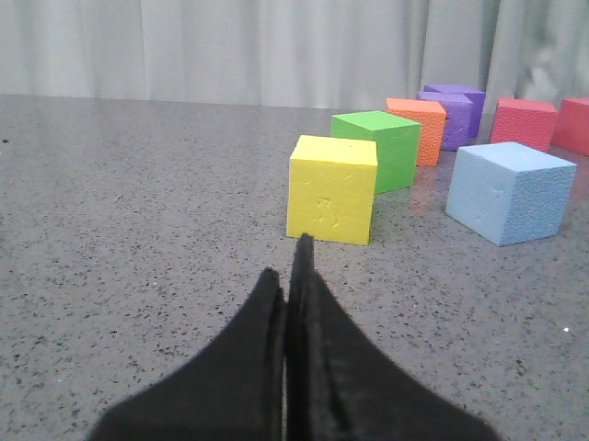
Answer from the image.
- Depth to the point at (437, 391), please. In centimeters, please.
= 20.4
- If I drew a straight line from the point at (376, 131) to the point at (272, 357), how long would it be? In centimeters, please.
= 32.6
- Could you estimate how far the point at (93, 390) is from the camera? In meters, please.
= 0.197
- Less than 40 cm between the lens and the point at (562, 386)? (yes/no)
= yes
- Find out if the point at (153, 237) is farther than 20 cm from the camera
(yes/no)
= yes
